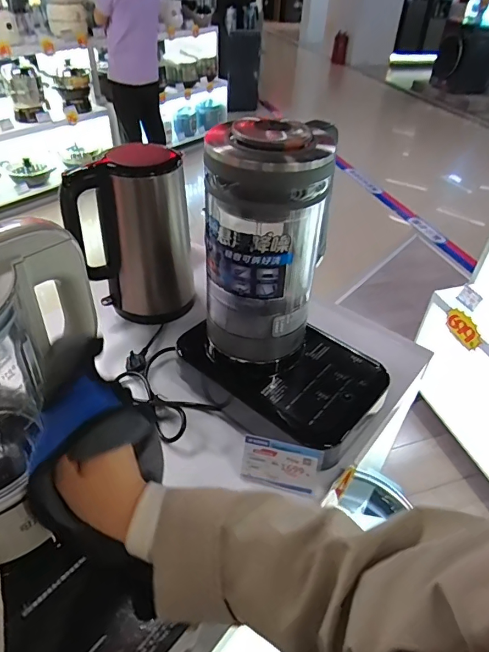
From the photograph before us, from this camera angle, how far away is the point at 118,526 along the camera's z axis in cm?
37.7

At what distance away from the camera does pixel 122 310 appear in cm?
80.2

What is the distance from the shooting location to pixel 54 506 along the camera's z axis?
0.38 meters

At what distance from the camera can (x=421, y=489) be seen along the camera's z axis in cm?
172.7

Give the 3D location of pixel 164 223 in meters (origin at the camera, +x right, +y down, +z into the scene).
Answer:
(-0.134, -0.170, 0.731)

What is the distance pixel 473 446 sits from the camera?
5.160 ft

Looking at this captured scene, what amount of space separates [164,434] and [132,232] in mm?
333

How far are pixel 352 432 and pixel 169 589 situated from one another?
1.086ft

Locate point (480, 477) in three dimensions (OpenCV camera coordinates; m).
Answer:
(0.833, 0.534, 1.552)

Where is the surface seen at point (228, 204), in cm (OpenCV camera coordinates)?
(-1.8, -13.6, 49.5)

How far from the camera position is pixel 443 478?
166.9 cm

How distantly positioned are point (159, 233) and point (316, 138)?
33.1 centimetres

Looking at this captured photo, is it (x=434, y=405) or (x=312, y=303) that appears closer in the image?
(x=312, y=303)

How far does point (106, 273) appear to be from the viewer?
0.76 m

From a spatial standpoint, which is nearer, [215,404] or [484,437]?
[215,404]

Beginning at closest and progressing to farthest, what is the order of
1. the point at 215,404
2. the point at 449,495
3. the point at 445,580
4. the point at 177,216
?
the point at 445,580, the point at 215,404, the point at 177,216, the point at 449,495

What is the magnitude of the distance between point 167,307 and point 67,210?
24.3 centimetres

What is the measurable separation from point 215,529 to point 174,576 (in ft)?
0.15

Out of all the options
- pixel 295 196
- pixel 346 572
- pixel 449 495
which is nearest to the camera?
pixel 346 572

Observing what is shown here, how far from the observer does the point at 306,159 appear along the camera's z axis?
19.22 inches

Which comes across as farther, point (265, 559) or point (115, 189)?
point (115, 189)

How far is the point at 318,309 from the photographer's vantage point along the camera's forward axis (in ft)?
2.88

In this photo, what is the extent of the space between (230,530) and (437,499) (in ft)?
5.17
